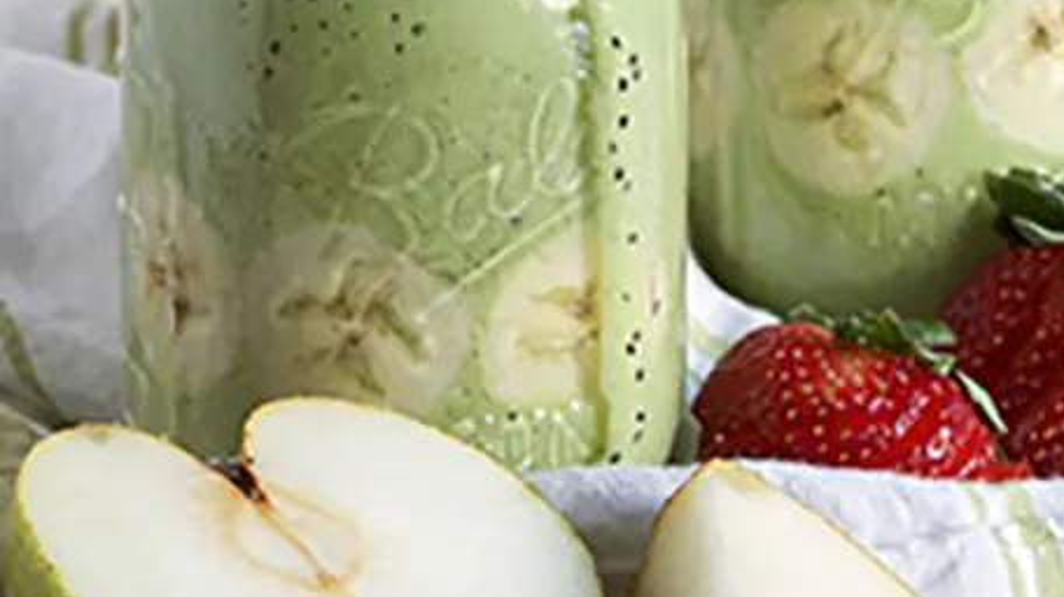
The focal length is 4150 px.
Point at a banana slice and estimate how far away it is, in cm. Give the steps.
Position in the image: (355, 322)
Endpoints: (250, 285), (465, 360)
Apparent span = √((465 - 250)² + (360 - 285)²) = 228 px
True span ≈ 3.1 cm
Depth = focal length · true span / apparent span = 4150 · 3.1 / 228 = 56.4 cm
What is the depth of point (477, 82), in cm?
56.0
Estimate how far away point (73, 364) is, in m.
0.642
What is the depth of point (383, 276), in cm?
56.7
